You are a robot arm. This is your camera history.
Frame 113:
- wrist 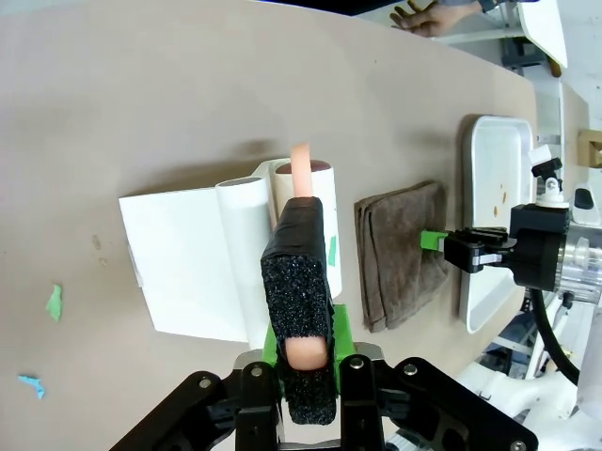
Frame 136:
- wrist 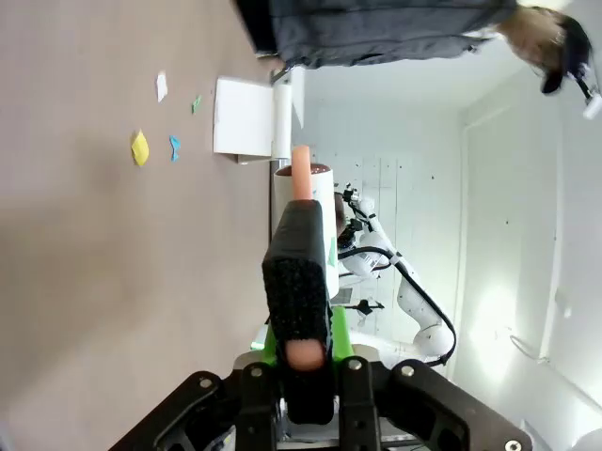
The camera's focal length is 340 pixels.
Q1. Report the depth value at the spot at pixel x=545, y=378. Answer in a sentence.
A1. The photo places the spot at pixel x=545, y=378 at a depth of 2015 mm.

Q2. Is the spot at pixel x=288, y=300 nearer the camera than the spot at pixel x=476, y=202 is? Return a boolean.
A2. true

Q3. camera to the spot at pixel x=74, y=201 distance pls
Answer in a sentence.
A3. Seen from the camera, the spot at pixel x=74, y=201 lies at a depth of 174 mm.

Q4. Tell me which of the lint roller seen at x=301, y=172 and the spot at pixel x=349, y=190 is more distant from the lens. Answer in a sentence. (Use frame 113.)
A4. In terms of distance to the camera, between the lint roller seen at x=301, y=172 and the spot at pixel x=349, y=190 the larger belongs to the spot at pixel x=349, y=190.

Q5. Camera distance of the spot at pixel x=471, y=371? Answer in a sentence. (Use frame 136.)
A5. The spot at pixel x=471, y=371 has a depth from the camera of 3390 mm.

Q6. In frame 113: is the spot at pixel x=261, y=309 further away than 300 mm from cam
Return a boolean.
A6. false

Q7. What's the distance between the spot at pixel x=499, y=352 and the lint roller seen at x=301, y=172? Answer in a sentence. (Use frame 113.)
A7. Measured in 3D, the distance from the spot at pixel x=499, y=352 to the lint roller seen at x=301, y=172 is 2828 mm.

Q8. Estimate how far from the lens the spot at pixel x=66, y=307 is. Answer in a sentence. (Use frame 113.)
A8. The camera sees the spot at pixel x=66, y=307 at a depth of 194 mm.

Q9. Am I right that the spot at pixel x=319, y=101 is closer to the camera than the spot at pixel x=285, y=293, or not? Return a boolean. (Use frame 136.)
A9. false

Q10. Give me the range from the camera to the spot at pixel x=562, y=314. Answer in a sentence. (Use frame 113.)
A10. Measured from the camera, the spot at pixel x=562, y=314 is 2115 mm away.

